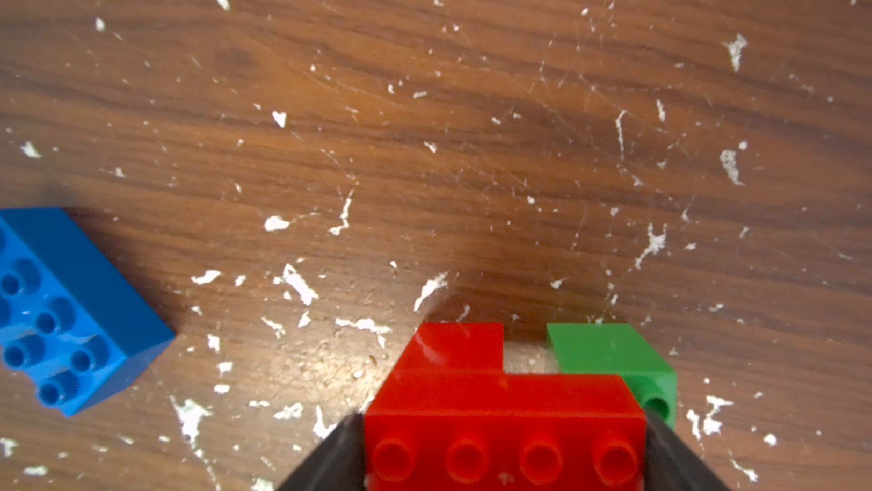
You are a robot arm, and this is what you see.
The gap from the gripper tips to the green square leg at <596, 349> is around 0.041m.
